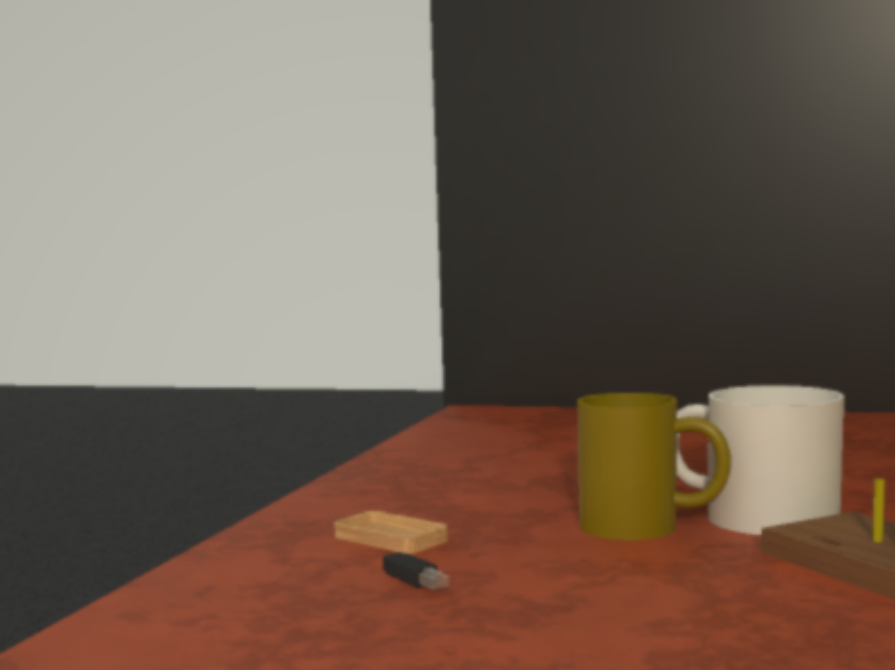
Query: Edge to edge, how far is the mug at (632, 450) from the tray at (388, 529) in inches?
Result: 3.7
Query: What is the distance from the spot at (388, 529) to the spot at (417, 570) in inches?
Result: 5.2
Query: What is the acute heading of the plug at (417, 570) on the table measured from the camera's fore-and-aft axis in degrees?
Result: 34
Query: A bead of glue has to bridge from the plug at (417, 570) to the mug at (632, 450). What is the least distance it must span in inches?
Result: 5.6
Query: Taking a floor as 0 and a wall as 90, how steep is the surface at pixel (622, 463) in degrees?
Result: 90
